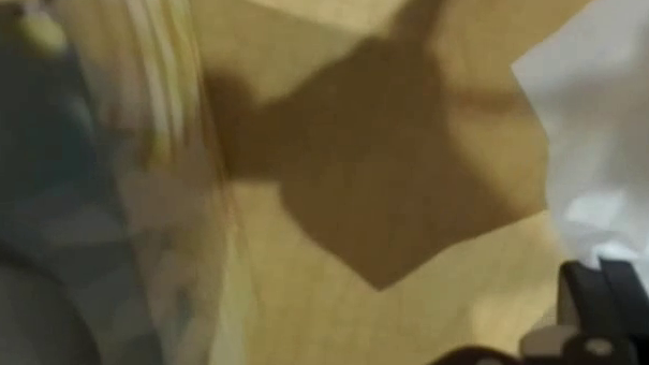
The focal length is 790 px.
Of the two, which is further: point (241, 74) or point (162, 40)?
point (241, 74)

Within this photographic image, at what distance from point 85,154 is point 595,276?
9.5 cm

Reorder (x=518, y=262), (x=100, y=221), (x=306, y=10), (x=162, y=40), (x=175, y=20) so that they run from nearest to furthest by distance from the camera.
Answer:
(x=100, y=221) < (x=162, y=40) < (x=175, y=20) < (x=306, y=10) < (x=518, y=262)

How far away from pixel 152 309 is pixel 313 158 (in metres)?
0.131

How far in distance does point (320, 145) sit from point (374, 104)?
22mm

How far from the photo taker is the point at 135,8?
18.0cm

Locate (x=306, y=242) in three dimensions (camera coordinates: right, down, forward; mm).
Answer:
(-6, 20, 273)

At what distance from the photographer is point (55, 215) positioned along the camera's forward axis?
5.20 inches

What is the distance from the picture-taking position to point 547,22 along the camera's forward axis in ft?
0.835

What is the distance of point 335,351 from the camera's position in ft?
0.931

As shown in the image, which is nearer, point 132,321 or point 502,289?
point 132,321

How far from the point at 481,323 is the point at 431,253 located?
0.034 m

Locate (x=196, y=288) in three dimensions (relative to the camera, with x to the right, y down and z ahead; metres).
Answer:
(-0.026, 0.022, 0.171)

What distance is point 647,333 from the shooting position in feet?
0.417

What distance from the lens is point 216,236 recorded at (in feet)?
0.699

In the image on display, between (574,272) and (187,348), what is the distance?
3.06 inches

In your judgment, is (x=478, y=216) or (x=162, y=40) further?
(x=478, y=216)

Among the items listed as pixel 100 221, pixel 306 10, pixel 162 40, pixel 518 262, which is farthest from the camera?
pixel 518 262

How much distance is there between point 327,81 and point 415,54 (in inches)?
1.16

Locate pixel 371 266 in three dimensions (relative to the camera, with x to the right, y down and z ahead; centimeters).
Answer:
(1.7, 3.0, 27.6)

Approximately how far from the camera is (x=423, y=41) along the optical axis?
25.6 centimetres

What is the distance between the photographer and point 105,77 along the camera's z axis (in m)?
0.141

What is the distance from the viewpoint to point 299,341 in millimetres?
282
